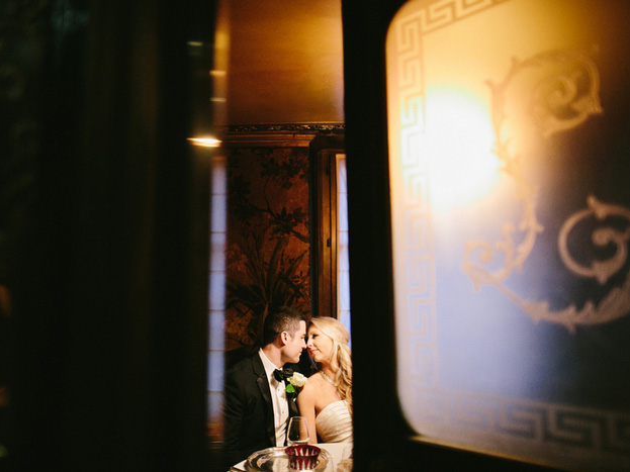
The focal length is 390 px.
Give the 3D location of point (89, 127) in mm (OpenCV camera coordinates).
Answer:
(-434, -208, 735)

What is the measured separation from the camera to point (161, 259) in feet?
2.45

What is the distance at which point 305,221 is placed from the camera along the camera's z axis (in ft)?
10.8

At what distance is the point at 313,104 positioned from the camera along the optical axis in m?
2.89

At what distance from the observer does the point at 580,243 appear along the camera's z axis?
2.12 feet

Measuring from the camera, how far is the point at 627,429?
59cm

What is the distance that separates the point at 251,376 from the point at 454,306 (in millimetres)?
1743

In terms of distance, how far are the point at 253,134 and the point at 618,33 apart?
2900mm

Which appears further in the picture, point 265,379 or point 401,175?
point 265,379

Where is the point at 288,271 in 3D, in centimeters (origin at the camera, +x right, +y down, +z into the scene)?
(-22, 30, 324)

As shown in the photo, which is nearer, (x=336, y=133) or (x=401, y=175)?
(x=401, y=175)

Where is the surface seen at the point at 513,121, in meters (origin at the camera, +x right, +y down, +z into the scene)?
(0.36, -0.21, 0.71)

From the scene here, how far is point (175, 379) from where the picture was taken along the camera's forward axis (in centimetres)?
72

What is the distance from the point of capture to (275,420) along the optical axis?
7.13ft

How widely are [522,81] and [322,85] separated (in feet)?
6.73

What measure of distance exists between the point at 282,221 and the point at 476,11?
261cm

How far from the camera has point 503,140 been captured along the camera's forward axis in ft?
2.37

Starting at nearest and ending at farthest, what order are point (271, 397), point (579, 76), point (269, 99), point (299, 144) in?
point (579, 76)
point (271, 397)
point (269, 99)
point (299, 144)

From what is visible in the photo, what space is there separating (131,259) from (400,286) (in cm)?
52

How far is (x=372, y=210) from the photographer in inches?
31.5

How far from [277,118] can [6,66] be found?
2.46 metres

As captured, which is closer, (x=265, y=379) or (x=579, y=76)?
(x=579, y=76)

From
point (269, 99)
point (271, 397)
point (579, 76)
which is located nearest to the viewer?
point (579, 76)
